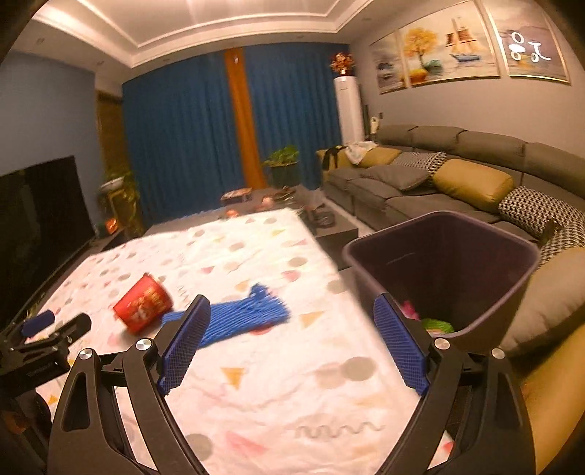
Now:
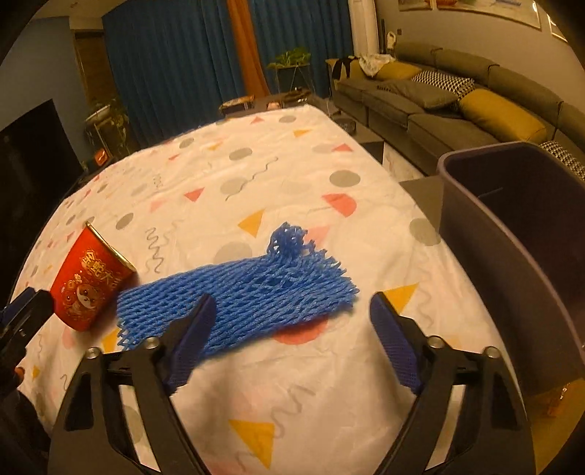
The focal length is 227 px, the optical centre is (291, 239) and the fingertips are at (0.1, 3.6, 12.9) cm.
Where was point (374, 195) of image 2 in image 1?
[312, 270]
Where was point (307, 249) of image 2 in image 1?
[268, 295]
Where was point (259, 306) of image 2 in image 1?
[240, 319]
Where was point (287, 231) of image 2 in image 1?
[259, 287]
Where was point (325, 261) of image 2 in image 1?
[277, 301]
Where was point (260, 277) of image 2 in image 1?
[243, 307]
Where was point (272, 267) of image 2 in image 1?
[249, 303]
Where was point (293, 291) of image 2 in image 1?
[258, 313]
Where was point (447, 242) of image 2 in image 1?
[351, 292]
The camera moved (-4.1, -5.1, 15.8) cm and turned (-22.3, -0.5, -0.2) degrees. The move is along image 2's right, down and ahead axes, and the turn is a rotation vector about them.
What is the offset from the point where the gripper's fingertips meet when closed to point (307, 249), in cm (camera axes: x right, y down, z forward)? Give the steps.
Same point in image 1: (268, 295)
Lens distortion: too large to triangulate
Depth by eye ≈ 15.6 cm
Right of the camera = (x - centre x) * depth / focal length = (307 - 291) * 15.6 / 227 = 1.1 cm
Down from the camera = (y - centre y) * depth / focal length = (249 - 239) * 15.6 / 227 = 0.7 cm
Offset = (right, down, depth) - fingertips = (1.1, 0.7, 15.6) - (0.1, 3.6, 12.9) = (1.0, -2.9, 2.7) cm
If I closed now, would that point be between the fingertips? no
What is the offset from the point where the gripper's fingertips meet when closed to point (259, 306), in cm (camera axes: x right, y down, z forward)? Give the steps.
Same point in image 1: (240, 319)
Lens distortion: too large to triangulate
Depth by eye ≈ 13.2 cm
Right of the camera ≈ -1.9 cm
Down from the camera ≈ 4.1 cm
Offset = (right, down, depth) - fingertips = (-1.9, 4.1, 13.2) - (0.1, 3.6, 12.9) = (-2.0, 0.5, 0.3) cm
If I closed now, would that point be between the fingertips? maybe
